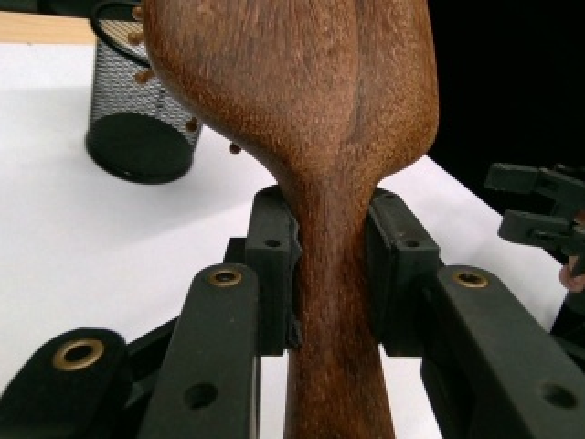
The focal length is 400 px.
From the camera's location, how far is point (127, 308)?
0.751ft

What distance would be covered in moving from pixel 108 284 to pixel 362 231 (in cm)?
19.2

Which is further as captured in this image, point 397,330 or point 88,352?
point 397,330

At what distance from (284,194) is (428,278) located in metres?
0.040

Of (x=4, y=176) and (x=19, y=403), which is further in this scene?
(x=4, y=176)

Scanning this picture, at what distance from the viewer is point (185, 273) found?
0.262 metres

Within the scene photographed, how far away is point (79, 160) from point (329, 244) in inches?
10.44

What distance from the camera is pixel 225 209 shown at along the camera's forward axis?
0.319 metres

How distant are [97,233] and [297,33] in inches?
8.34

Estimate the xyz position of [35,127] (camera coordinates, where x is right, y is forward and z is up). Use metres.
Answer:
(-0.192, 0.298, 0.069)

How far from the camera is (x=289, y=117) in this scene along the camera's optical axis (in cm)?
9.4

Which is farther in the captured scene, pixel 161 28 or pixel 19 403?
pixel 161 28

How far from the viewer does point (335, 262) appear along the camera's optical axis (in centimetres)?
9.0

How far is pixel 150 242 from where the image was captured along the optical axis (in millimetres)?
267

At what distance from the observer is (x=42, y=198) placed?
0.257 meters

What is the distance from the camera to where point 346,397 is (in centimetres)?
8.4

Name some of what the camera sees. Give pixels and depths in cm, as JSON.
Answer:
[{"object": "brush", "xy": [313, 90], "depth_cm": 9.5}]

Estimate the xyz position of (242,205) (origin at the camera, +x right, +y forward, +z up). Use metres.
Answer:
(-0.041, 0.329, 0.011)
